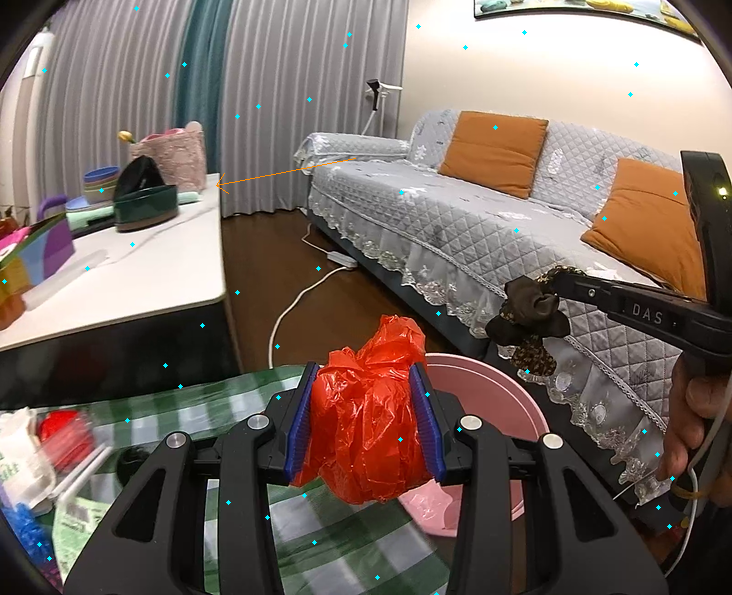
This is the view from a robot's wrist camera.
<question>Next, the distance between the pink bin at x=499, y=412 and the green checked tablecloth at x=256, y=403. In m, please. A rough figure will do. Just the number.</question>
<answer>0.32</answer>
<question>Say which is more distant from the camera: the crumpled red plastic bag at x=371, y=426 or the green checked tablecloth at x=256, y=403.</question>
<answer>green checked tablecloth</answer>
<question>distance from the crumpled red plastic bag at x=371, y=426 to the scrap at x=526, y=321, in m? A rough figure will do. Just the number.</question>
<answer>0.15</answer>
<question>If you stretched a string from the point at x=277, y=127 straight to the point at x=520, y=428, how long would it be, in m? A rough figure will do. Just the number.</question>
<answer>2.12</answer>
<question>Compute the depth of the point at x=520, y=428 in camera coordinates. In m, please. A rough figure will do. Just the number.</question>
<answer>0.31</answer>
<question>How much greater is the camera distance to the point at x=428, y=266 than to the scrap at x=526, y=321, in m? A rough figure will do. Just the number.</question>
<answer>0.58</answer>
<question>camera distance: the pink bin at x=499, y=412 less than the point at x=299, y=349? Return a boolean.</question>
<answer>true</answer>
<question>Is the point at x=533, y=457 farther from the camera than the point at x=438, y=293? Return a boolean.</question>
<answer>false</answer>
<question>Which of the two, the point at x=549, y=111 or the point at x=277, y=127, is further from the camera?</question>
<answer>point at x=277, y=127</answer>
